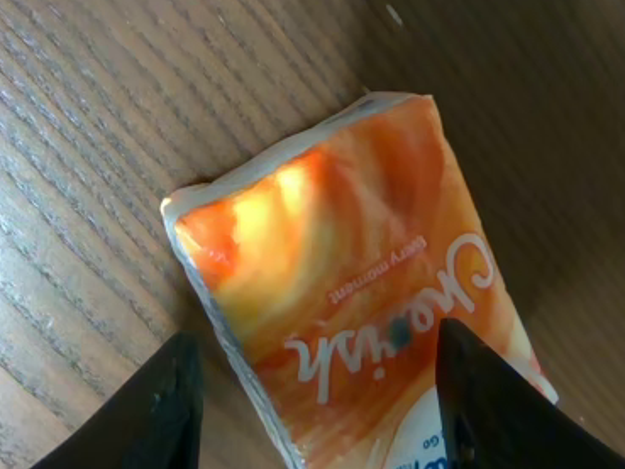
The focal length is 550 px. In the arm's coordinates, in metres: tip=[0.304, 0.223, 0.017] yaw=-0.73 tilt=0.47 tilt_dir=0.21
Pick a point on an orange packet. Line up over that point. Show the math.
Orange packet: pixel (361, 276)
Going straight down, the gripper lands at: (305, 373)
Offset right in the picture ≈ 0.009 m
Offset up in the picture ≈ 0.016 m
Picture right, in the arm's axes = (cos(yaw), sin(yaw)) = (cos(-0.73), sin(-0.73)) = (0.745, -0.667)
Picture up, in the arm's axes = (-sin(yaw), cos(yaw)) = (0.667, 0.745)
Move = offset right × picture right + offset up × picture up = 0.009 × (0.745, -0.667) + 0.016 × (0.667, 0.745) = (0.017, 0.006) m
Target = tip + move = (0.304, 0.223) + (0.017, 0.006) = (0.321, 0.229) m
Distance to move = √(0.017² + 0.006²) = 0.018 m
Lined up to begin with (within 0.02 m)? 0.018 < 0.02, so yes
